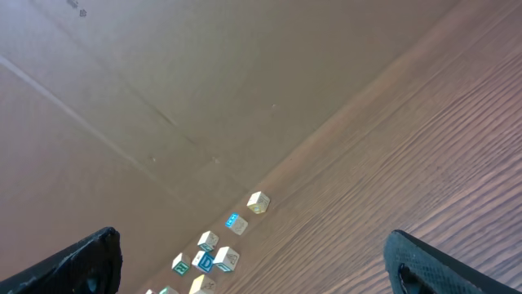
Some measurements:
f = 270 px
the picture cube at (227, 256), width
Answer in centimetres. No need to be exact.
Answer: Approx. 4 centimetres
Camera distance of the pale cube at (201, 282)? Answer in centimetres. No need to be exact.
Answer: Approx. 45 centimetres
